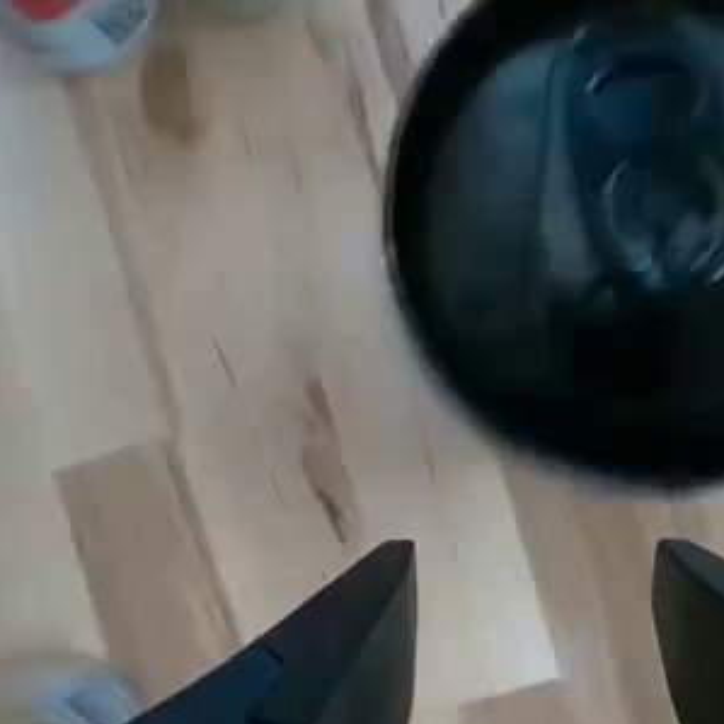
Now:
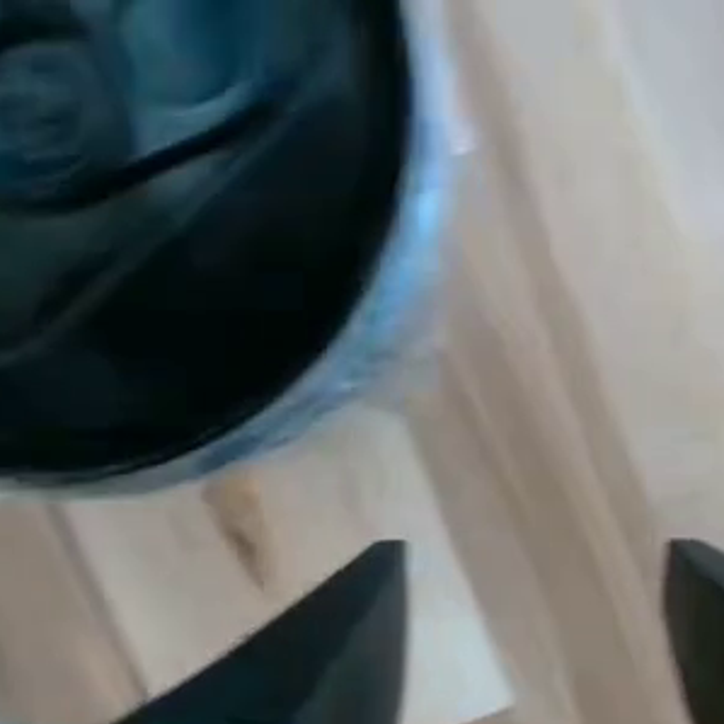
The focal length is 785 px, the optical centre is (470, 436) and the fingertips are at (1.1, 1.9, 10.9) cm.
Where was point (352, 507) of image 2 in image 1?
[430, 482]
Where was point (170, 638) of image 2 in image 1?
[260, 584]
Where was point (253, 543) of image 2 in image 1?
[338, 506]
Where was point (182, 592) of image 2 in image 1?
[272, 543]
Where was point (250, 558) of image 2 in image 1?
[336, 518]
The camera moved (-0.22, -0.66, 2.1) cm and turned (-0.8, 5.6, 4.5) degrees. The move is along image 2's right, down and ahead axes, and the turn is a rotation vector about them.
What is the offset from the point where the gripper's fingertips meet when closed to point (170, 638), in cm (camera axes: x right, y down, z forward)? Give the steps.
In image 1: (260, 584)
Lens distortion: small
With the camera's turn undone = (260, 584) rotated by (0.8, -5.6, -4.5) degrees = (188, 597)
Disparity in y = 597 - 638 = -41 px
Pixels from centre = 597 - 436 = 161 px
Depth = (focal length · move down - pixels from centre · move ahead) / disparity = (785 · (-0.66) - 161 · 2.1) / (-41) = (-518.1 - 338.1) / (-41) = -856.2 / (-41) = 20.9 cm
Right of the camera = (x - centre x) · depth / focal length = (170 - 470) · 20.9 / 785 = -8.0 cm
Down from the camera = (y - centre y) · depth / focal length = (638 - 436) · 20.9 / 785 = 5.4 cm
Offset = (right, down, depth) - fingertips = (-8.0, 5.4, 20.9) - (1.1, 1.9, 10.9) = (-9.1, 3.5, 10.0) cm
Would the fingertips close on that exact spot? no
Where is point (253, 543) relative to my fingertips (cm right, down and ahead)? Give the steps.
In image 1: (338, 506)
Lens distortion: small
With the camera's turn undone = (338, 506) rotated by (0.8, -5.6, -4.5) degrees = (263, 510)
Disparity in y = 510 - 543 = -33 px
Pixels from centre = 510 - 436 = 74 px
Depth = (focal length · move down - pixels from centre · move ahead) / disparity = (785 · (-0.66) - 74 · 2.1) / (-33) = (-518.1 - 155.4) / (-33) = -673.5 / (-33) = 20.4 cm
Right of the camera = (x - centre x) · depth / focal length = (253 - 470) · 20.4 / 785 = -5.6 cm
Down from the camera = (y - centre y) · depth / focal length = (543 - 436) · 20.4 / 785 = 2.8 cm
Offset = (right, down, depth) - fingertips = (-5.6, 2.8, 20.4) - (1.1, 1.9, 10.9) = (-6.7, 0.9, 9.5) cm
Would the fingertips close on that exact spot? no
